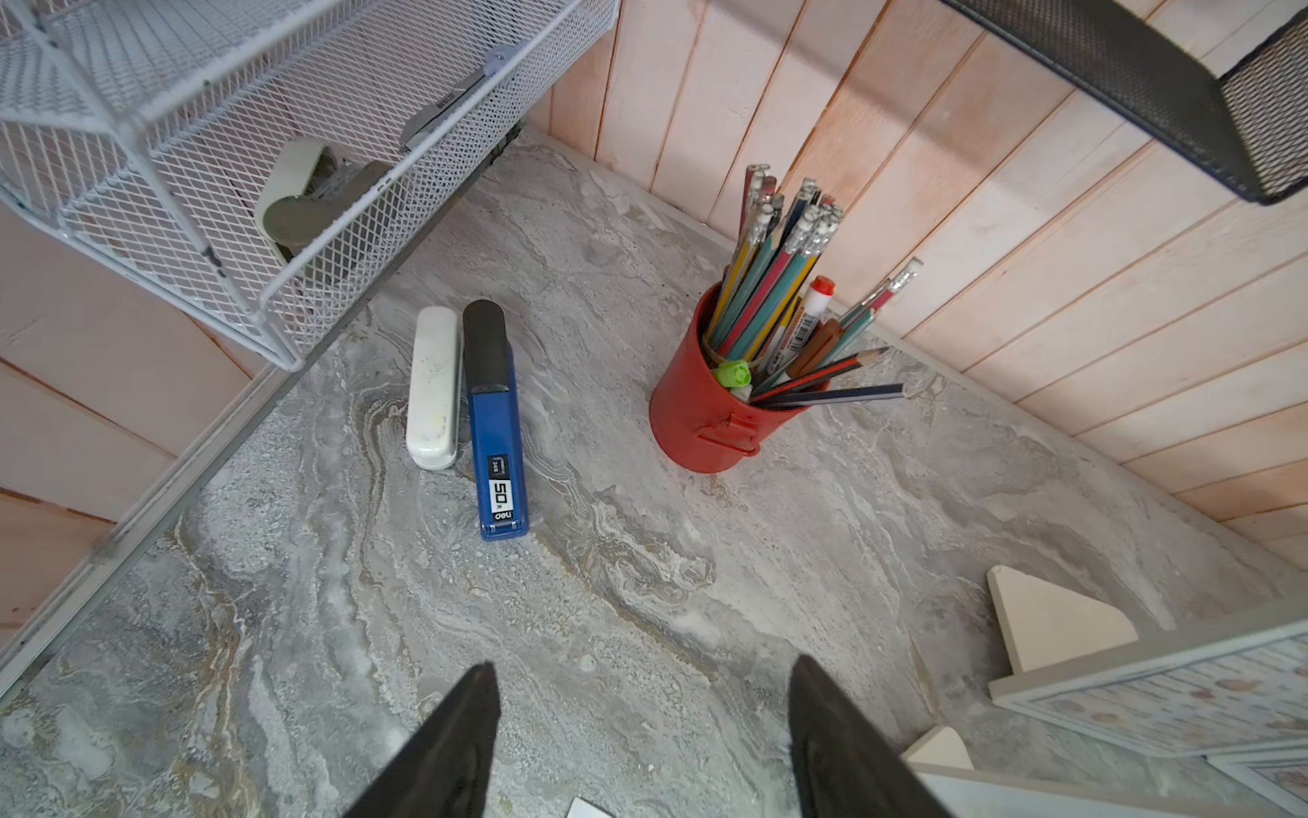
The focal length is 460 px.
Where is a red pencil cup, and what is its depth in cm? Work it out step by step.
Location: (710, 430)
Endpoints: (677, 348), (751, 456)
Span in pixels = sqrt((751 - 677)^2 + (456 - 348)^2) = 131 px
Actual span: about 8.4 cm
Depth = focal length * actual span / span in pixels = 460 * 8.4 / 131 = 29.5 cm
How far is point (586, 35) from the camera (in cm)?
33.5
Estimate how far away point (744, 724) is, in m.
0.310
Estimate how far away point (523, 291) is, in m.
0.391
